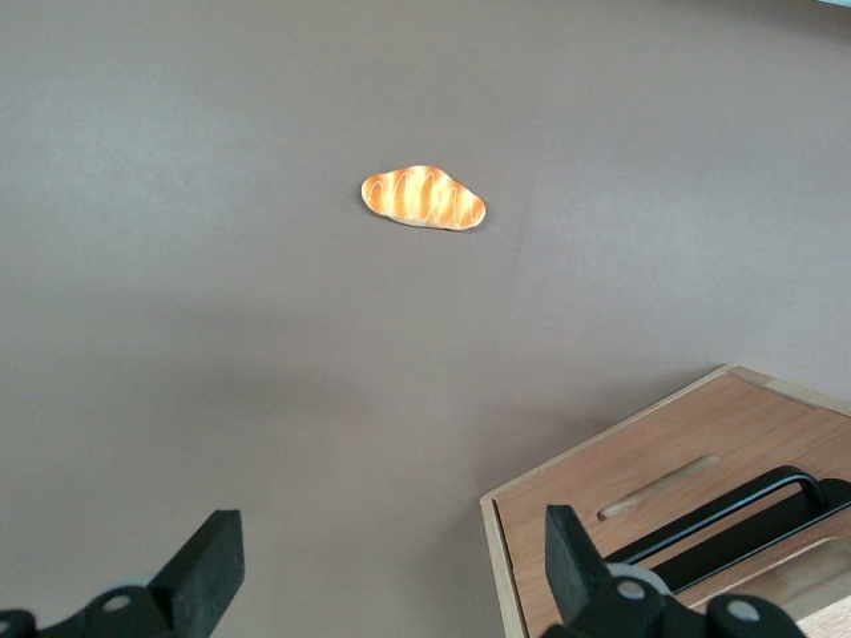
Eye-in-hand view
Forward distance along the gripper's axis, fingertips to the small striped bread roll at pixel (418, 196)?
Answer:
about 398 millimeters
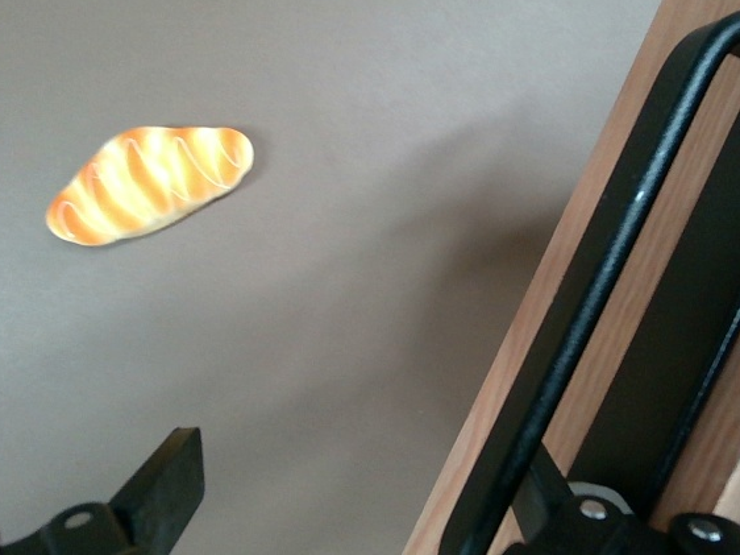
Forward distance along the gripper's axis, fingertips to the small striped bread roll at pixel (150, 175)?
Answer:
about 163 millimeters
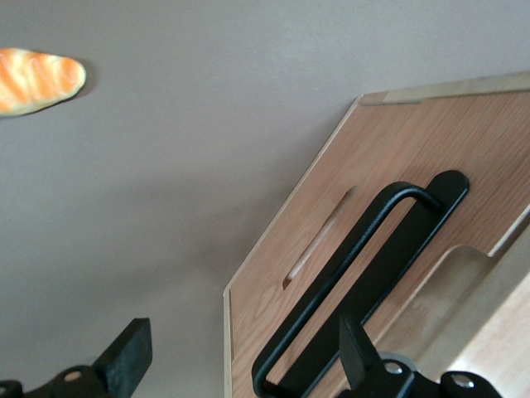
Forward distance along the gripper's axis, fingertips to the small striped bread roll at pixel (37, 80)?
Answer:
about 203 millimeters
